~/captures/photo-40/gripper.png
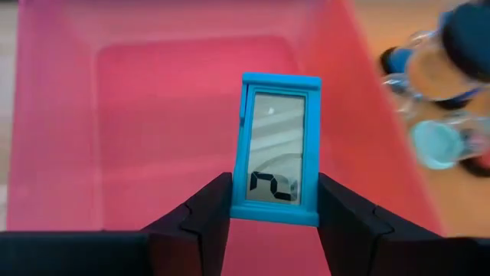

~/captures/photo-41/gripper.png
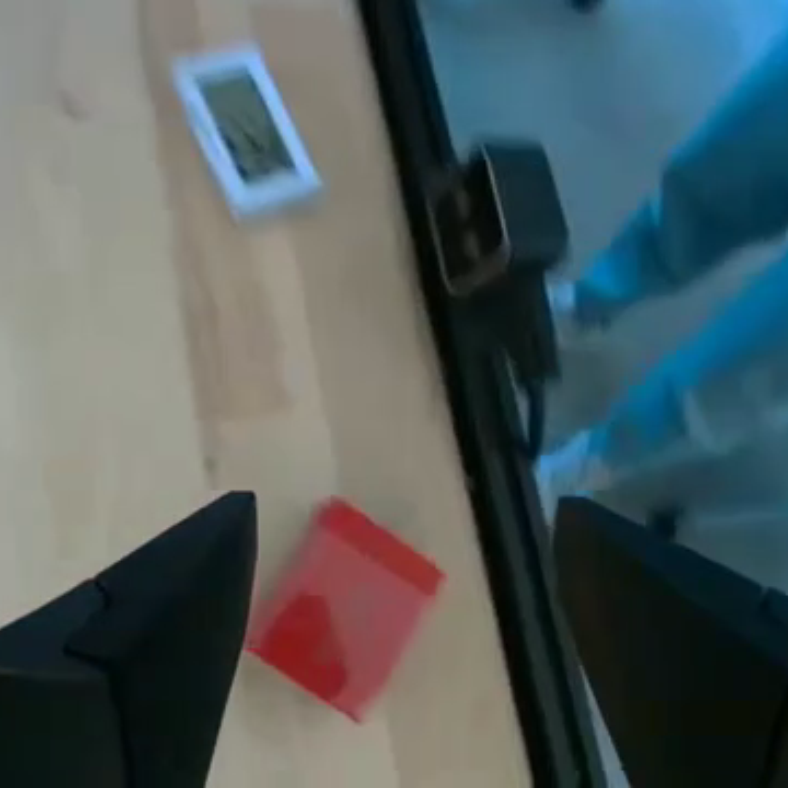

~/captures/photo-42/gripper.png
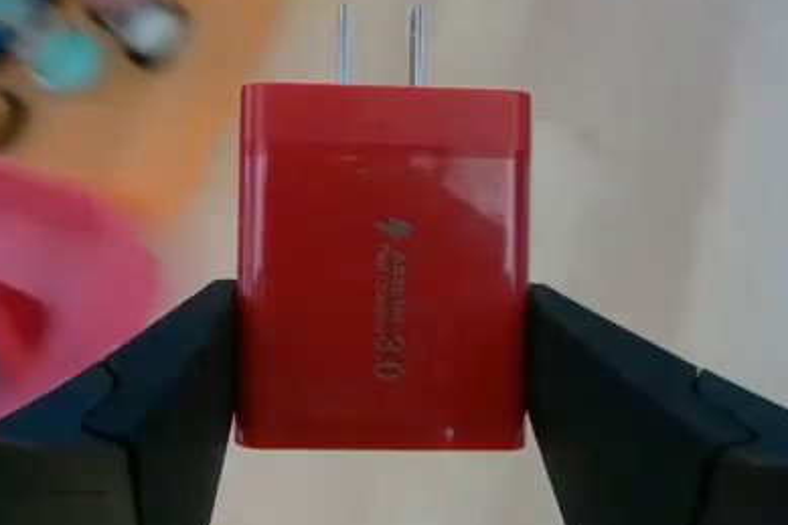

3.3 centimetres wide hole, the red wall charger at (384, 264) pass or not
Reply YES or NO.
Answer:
NO.
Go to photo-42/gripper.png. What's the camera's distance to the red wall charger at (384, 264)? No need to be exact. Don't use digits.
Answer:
Ten centimetres.
